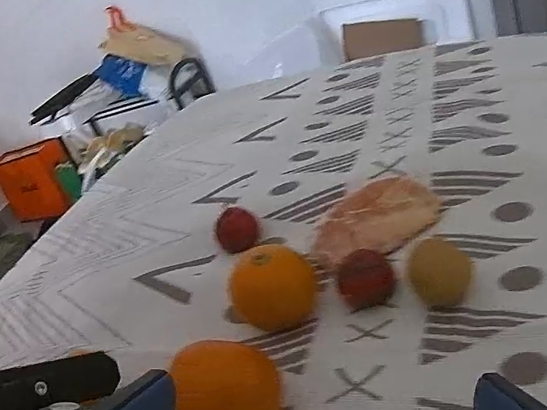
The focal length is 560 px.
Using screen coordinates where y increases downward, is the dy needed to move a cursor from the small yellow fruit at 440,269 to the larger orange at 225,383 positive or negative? Positive
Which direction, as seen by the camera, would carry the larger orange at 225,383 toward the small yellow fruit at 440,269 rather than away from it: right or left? Right
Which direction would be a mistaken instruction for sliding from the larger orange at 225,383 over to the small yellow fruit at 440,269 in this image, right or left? Left
